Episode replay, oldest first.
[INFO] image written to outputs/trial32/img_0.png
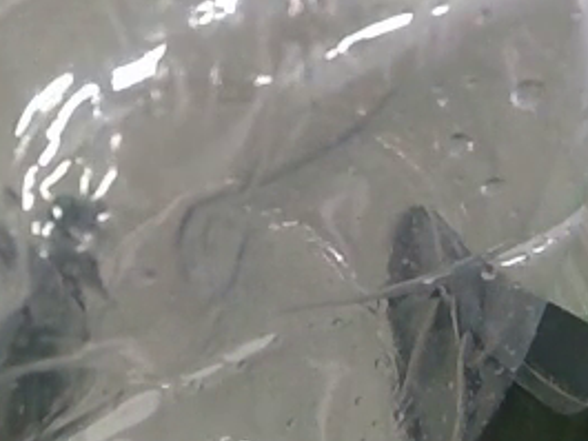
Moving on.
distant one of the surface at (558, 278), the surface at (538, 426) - The surface at (558, 278).
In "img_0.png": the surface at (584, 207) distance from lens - 418 mm.
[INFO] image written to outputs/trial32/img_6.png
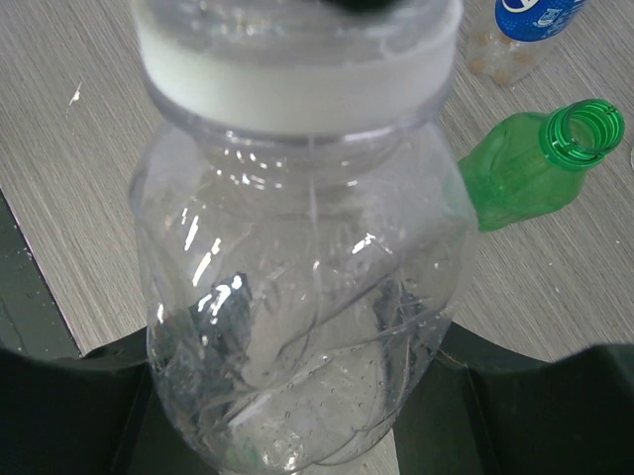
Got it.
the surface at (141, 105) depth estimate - 347 mm.
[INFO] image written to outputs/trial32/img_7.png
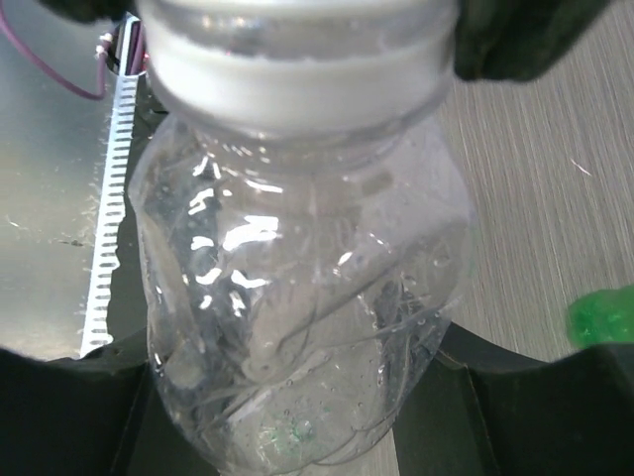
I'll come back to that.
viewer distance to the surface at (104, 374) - 53 mm.
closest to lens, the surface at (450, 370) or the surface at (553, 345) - The surface at (450, 370).
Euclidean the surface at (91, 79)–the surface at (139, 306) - 283 mm.
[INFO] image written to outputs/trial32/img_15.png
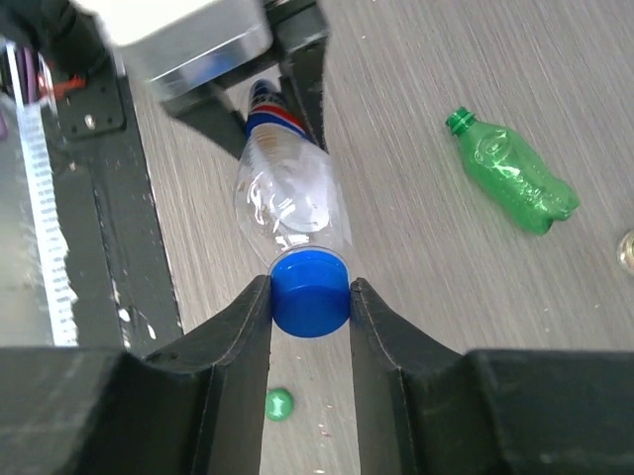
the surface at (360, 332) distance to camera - 105 mm.
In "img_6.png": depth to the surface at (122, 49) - 353 mm.
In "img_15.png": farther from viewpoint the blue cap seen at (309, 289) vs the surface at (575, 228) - The surface at (575, 228).
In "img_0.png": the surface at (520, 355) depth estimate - 85 mm.
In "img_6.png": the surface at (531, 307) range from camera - 314 mm.
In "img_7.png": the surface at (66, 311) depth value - 383 mm.
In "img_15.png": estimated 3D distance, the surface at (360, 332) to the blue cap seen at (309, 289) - 33 mm.
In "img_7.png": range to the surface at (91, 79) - 456 mm.
